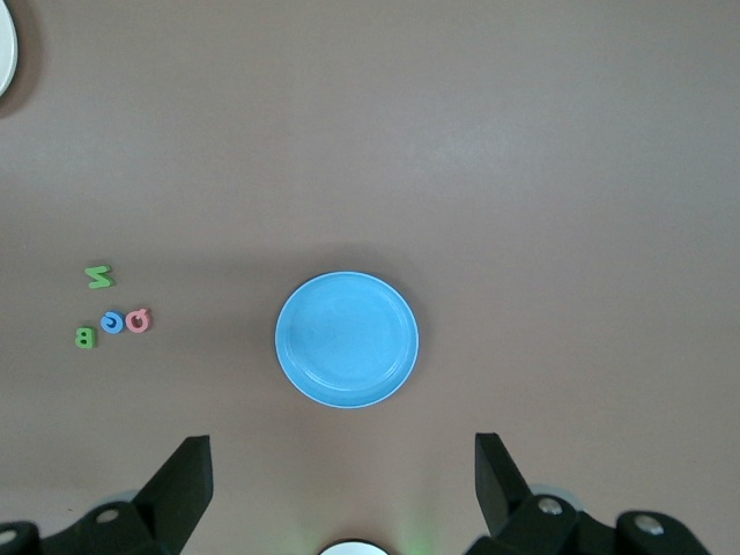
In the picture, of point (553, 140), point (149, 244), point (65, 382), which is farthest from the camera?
point (65, 382)

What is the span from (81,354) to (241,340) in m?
0.244

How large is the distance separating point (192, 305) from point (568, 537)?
62.3 cm

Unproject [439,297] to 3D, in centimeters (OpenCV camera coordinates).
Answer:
(9.4, 2.6, 62.6)

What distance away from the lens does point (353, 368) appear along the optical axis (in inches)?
25.34

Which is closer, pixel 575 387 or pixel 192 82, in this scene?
pixel 192 82

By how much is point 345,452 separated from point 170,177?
46.9cm

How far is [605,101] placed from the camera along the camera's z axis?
0.572m

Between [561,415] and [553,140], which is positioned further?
[561,415]

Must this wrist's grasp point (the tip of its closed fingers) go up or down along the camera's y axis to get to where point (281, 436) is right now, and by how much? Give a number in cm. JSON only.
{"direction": "down", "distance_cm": 17.7}

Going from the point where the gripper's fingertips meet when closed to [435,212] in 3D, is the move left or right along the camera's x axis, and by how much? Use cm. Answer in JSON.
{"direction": "right", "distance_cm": 9.6}

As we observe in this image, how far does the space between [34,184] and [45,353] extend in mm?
247

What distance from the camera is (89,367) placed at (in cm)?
66.4

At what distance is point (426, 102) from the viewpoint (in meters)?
0.579

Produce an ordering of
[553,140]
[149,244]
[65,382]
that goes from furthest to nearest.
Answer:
[65,382] → [149,244] → [553,140]

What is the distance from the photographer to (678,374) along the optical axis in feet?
2.084

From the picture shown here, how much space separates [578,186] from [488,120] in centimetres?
14.9

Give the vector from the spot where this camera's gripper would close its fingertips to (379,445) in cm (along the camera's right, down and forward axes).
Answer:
(2.2, 19.0, 50.7)

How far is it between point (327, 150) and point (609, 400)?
53.6 cm

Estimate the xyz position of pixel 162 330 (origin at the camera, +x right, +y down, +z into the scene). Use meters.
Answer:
(-0.306, 0.074, 0.649)

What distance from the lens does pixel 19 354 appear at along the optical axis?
66.3 centimetres

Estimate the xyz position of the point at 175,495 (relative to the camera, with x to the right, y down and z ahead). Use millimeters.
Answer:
(-54, 59, 120)

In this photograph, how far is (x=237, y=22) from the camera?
22.41 inches

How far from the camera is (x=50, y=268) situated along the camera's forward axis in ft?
2.091

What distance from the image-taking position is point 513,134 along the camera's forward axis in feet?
1.913

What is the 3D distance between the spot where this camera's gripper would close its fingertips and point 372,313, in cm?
46.6

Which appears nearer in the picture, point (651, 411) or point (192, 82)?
point (192, 82)
